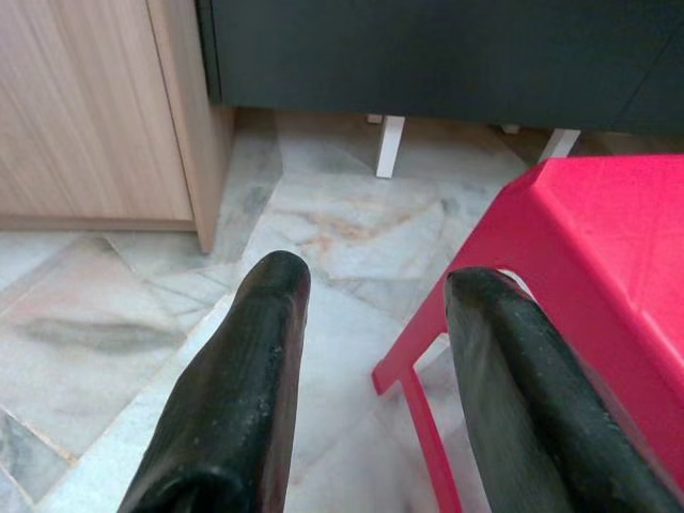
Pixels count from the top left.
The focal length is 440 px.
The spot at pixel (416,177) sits 1.003 m from the camera.
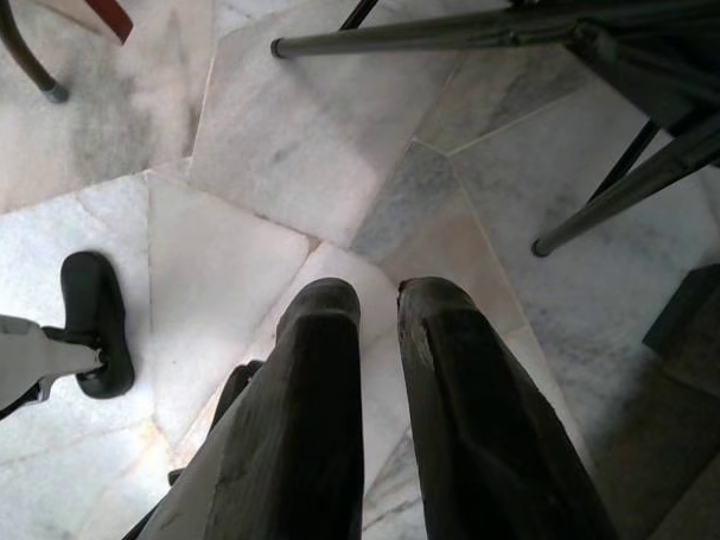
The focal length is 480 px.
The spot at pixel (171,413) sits 0.644 m from the camera.
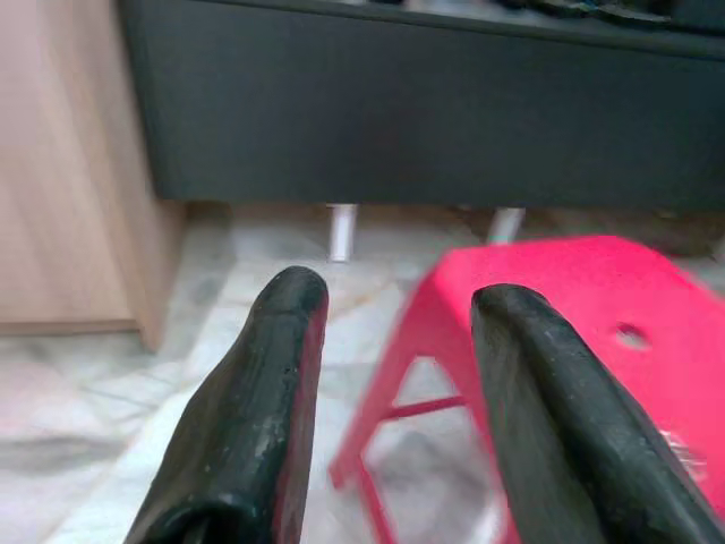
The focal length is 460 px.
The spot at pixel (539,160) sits 0.863 m from the camera.
